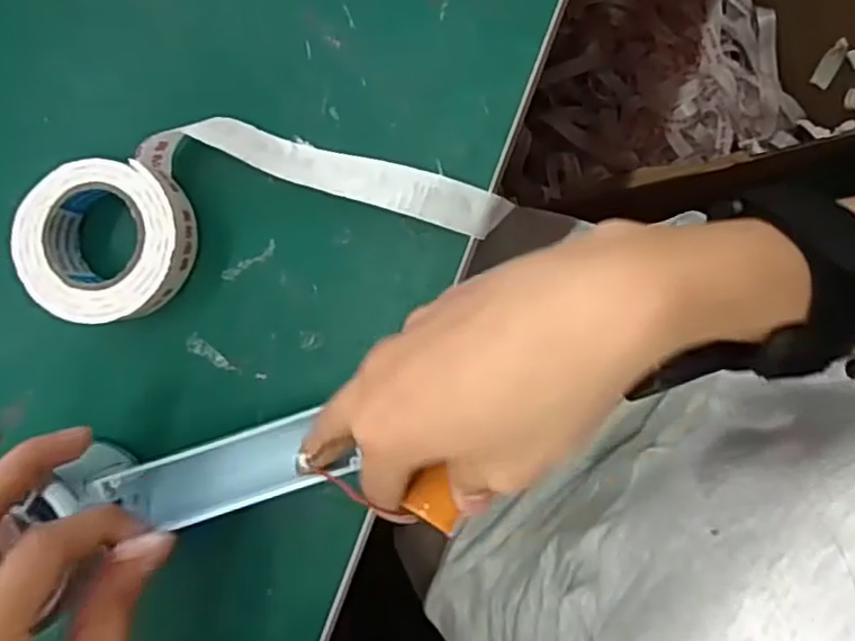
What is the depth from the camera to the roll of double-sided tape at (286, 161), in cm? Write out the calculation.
Edges: (34, 302), (500, 196)
Physical size across the view ~ 19.3 cm
Size in the image = sqrt((500 - 34)**2 + (302 - 196)**2) = 478 px
Focal length ~ 720 px
Depth = focal length * physical size / size in the image = 720 * 19.3 / 478 = 29.1 cm
